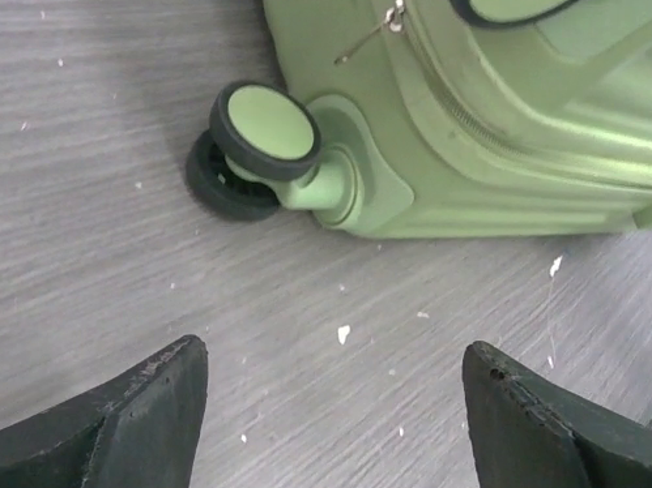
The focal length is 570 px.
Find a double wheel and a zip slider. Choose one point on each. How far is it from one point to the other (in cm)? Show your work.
Double wheel: at (259, 144), depth ≈ 25.8 cm
Zip slider: at (390, 24), depth ≈ 23.8 cm
Gap in the image plane ≈ 7.4 cm
Depth gap = 25.8 - 23.8 = 2.0 cm
Total distance = sqrt(gap in the image plane^2 + depth gap^2) = sqrt(7.4^2 + 2.0^2) = 7.7 cm
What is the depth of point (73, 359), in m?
0.23
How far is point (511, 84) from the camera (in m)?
0.21
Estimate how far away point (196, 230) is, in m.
0.28
